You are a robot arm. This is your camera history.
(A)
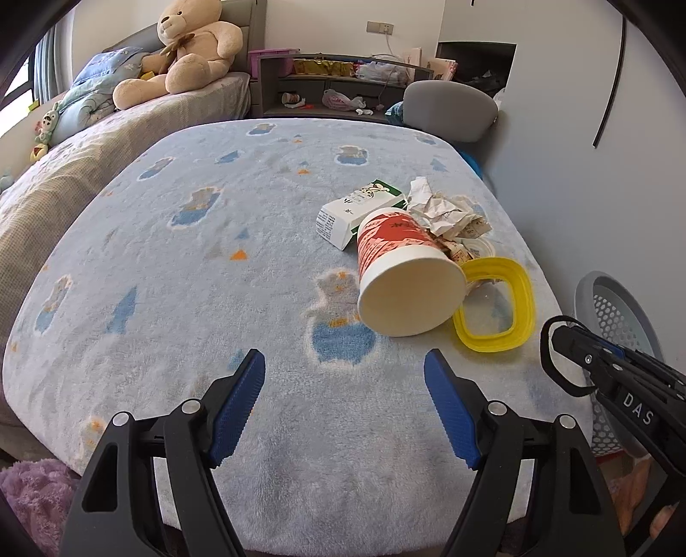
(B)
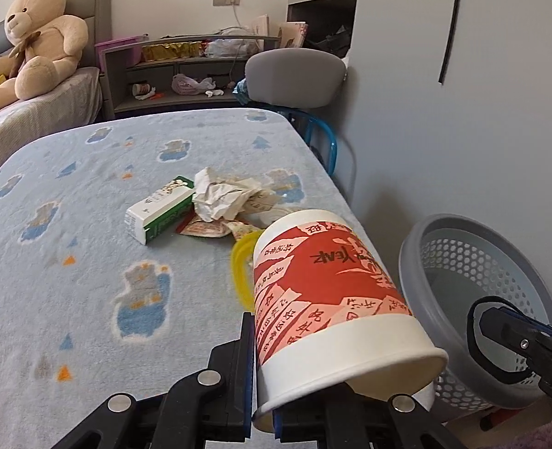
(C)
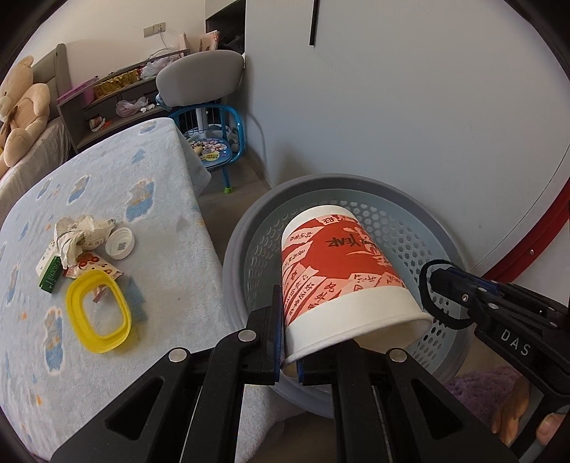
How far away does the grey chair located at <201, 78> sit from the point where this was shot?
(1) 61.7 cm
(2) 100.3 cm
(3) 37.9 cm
1

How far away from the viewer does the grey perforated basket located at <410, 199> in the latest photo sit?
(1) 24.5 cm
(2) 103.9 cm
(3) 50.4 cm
1

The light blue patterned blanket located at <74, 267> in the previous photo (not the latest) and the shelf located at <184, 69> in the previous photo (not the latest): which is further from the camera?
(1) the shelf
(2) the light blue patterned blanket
1

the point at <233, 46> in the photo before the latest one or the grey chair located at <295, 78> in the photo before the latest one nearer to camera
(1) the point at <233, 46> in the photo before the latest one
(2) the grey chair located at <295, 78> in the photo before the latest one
2

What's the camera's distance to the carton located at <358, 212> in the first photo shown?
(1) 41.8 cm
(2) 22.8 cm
2

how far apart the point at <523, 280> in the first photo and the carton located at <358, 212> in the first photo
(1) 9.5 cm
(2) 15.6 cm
2

